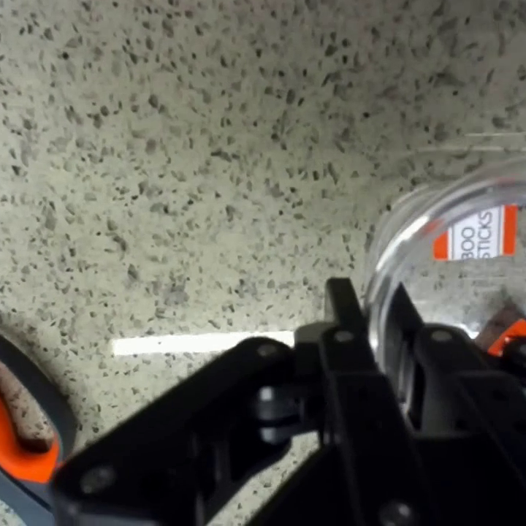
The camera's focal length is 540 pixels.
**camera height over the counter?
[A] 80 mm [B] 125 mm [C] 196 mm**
C

